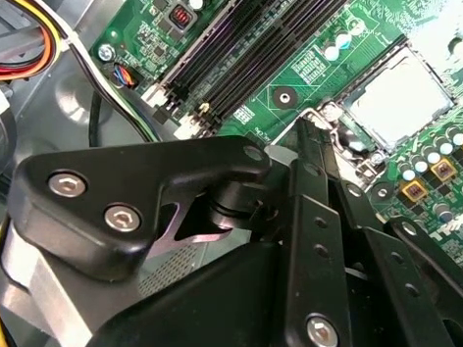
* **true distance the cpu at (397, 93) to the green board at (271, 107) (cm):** 6.0
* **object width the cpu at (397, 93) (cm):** 3.8
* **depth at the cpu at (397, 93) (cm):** 17.9
